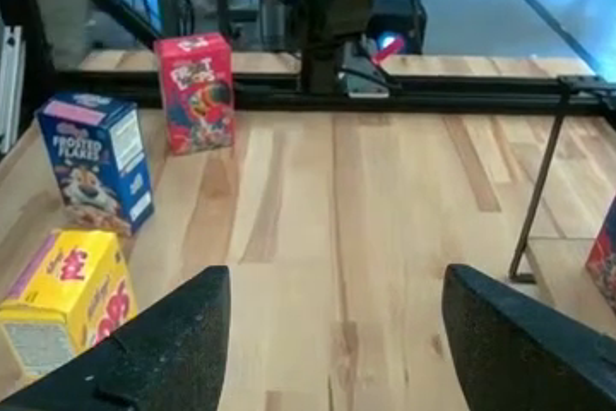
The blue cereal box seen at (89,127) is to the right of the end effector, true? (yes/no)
no

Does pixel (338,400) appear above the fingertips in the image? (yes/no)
no

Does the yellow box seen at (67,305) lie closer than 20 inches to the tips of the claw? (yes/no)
yes

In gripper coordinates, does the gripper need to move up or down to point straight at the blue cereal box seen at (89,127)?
down

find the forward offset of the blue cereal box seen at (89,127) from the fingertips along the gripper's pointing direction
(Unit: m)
0.349 metres

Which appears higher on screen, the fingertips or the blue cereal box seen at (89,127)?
the blue cereal box seen at (89,127)

